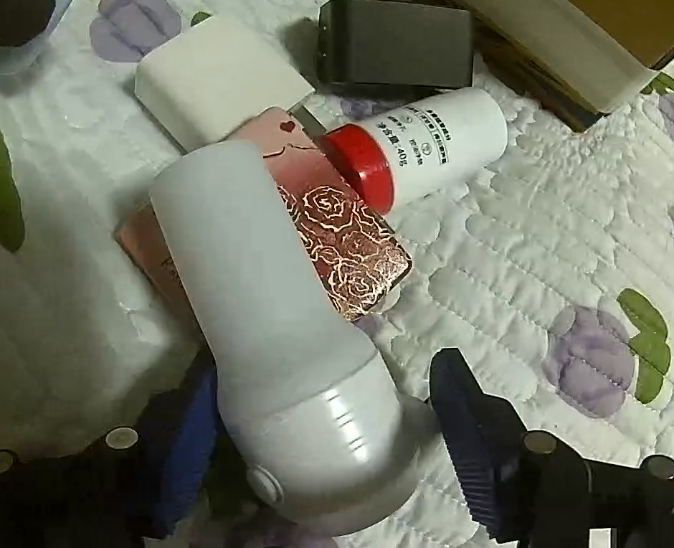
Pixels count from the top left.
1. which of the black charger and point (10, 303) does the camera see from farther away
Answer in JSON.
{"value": "black charger"}
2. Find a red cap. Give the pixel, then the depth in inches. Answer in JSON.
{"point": [364, 168], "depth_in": 5.5}
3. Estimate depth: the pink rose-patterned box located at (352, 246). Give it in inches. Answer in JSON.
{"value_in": 5.3}
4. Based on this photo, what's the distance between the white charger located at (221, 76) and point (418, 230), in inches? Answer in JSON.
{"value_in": 3.6}
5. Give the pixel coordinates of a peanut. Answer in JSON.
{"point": null}
